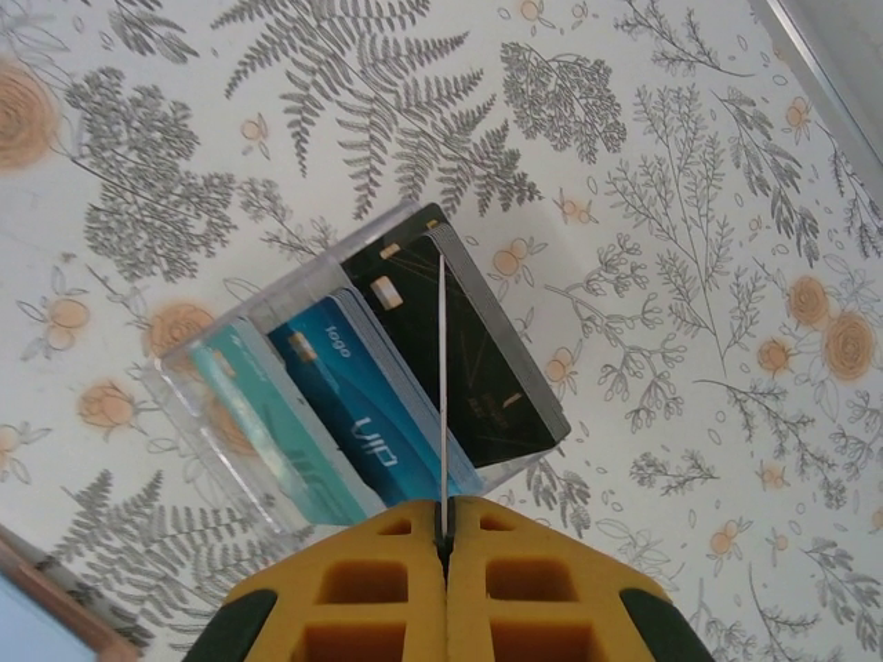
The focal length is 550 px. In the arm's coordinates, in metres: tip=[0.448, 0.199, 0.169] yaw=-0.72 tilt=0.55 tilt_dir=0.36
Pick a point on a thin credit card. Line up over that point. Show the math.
Thin credit card: pixel (356, 403)
Spot straight below the gripper: (364, 430)
Error right in the image ≈ -0.003 m
Error up in the image ≈ 0.011 m
Image right, in the arm's axes = (cos(yaw), sin(yaw)) = (cos(-0.72), sin(-0.72)) = (0.752, -0.659)
Image up, in the arm's axes = (-sin(yaw), cos(yaw)) = (0.659, 0.752)
Move = error right * image right + error up * image up = -0.003 * (0.752, -0.659) + 0.011 * (0.659, 0.752) = (0.005, 0.010) m
Goal = tip + move = (0.448, 0.199) + (0.005, 0.010) = (0.453, 0.209) m
Length of the move = sqrt(0.005^2 + 0.010^2) = 0.011 m
Already lined up (within 0.02 m)? 0.011 < 0.02, so yes
